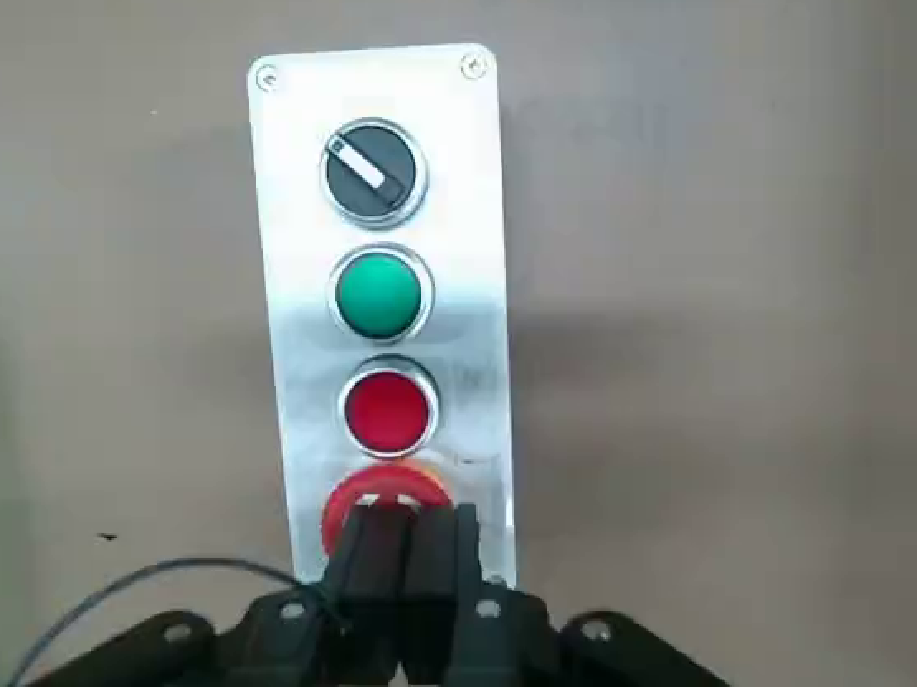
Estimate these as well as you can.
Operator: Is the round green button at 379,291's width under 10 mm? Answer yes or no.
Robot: No.
